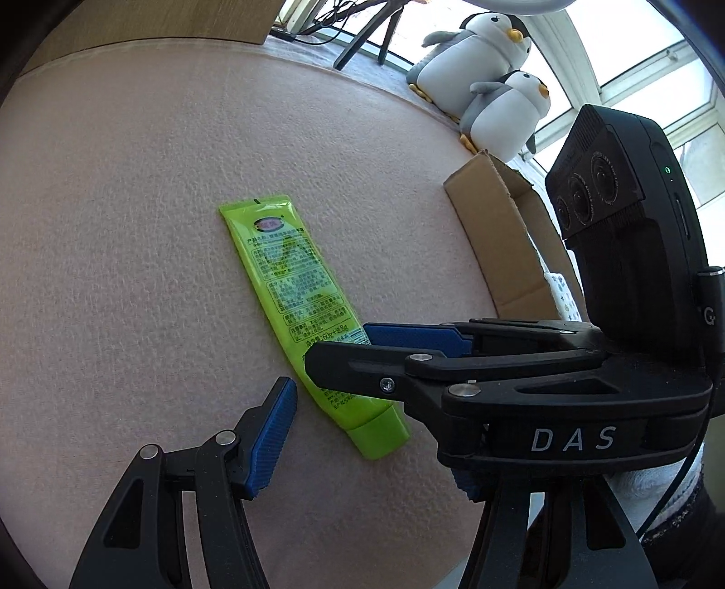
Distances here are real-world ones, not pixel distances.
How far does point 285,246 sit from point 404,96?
400 millimetres

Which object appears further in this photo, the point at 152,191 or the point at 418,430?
the point at 418,430

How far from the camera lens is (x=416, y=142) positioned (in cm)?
29.1

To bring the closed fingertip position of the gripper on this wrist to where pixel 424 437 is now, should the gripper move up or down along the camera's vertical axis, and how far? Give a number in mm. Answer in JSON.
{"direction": "down", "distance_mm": 43}

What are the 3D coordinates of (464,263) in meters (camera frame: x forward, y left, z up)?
(0.244, -0.094, 0.042)

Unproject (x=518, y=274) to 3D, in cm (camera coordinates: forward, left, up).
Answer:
(22.3, -14.0, 3.1)

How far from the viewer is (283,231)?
14.0 centimetres

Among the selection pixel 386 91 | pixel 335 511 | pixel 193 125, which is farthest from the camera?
pixel 386 91

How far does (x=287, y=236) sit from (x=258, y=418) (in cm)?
9.3

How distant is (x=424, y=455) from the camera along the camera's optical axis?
0.491 ft

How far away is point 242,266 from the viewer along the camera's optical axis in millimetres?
130

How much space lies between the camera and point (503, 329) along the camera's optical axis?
0.126 m

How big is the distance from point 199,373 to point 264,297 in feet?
0.152

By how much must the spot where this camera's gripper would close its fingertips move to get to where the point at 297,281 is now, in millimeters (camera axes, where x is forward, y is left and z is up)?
(3, 32, 48)

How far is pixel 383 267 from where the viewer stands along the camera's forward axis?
0.183 m

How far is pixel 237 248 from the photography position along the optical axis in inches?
5.08

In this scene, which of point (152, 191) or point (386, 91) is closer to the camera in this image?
point (152, 191)

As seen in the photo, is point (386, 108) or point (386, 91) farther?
point (386, 91)

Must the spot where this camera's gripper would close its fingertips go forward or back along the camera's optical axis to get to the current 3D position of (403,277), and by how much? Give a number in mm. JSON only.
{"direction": "forward", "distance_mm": 60}

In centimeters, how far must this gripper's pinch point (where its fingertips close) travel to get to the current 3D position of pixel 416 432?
5.5

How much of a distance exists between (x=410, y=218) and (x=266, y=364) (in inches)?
6.50

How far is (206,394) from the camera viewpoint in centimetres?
10.1

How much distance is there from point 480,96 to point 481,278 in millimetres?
367

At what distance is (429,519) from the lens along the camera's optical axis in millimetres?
135

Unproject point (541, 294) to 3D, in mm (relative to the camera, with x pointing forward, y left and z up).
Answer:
(205, -153, 12)

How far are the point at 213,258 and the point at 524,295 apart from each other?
9.43 inches

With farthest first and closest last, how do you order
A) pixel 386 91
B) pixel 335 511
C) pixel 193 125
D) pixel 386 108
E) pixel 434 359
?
pixel 386 91
pixel 386 108
pixel 193 125
pixel 335 511
pixel 434 359
